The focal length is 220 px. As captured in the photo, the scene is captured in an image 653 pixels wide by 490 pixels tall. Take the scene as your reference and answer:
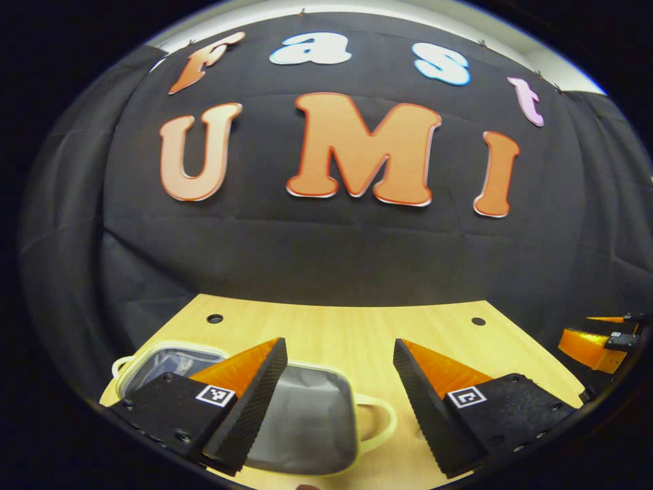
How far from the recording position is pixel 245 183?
543 mm

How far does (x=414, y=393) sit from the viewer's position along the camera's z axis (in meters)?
0.085

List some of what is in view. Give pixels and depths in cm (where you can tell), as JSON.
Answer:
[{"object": "loop handle", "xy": [391, 425]}, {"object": "light wood-grain table", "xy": [349, 327], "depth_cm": 60.8}]

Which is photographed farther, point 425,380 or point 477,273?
point 477,273

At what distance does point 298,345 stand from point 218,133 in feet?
2.255

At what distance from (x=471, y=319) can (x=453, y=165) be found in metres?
0.582

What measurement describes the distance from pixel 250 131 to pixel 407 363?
2.022 ft

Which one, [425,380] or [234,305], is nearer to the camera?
[425,380]

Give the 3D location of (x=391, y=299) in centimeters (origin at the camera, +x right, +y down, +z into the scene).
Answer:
(22.0, 21.3, 69.7)

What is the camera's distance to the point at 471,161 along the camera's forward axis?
0.484m

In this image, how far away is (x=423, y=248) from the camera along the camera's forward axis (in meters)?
0.609

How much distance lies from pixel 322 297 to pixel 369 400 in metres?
0.426

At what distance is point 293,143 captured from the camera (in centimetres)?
49.8

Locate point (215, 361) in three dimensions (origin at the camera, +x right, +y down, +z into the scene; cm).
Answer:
(-25.6, 29.1, 37.7)

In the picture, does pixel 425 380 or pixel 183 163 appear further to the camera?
pixel 183 163

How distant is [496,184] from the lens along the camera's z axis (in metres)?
0.506

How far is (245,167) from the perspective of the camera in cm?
52.3

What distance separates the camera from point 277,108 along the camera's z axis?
452 mm
